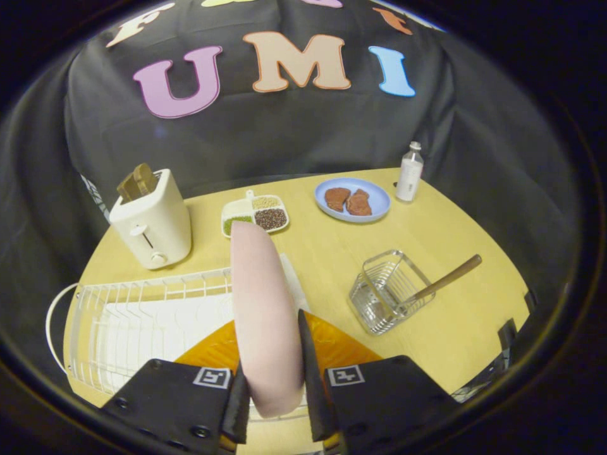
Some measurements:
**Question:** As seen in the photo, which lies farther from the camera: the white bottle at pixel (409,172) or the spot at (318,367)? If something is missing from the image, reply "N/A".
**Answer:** white bottle at pixel (409,172)

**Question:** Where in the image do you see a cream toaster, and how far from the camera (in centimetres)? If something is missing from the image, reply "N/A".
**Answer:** (151,224), 29.2 centimetres

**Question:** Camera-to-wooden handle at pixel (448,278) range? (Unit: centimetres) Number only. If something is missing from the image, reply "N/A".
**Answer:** 19.5

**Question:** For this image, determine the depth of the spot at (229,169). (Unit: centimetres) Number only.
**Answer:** 72.2

